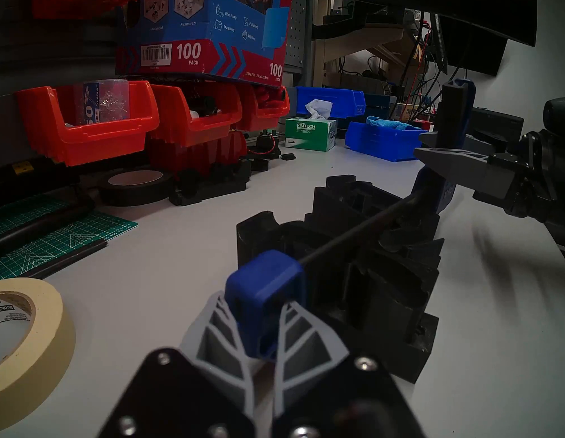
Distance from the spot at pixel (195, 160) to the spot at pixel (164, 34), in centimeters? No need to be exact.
18cm
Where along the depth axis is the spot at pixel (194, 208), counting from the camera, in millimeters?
351mm
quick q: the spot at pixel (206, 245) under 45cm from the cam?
Yes
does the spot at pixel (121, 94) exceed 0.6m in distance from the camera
No
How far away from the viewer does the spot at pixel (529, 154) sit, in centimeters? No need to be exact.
20cm
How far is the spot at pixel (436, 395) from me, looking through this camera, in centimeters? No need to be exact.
13cm
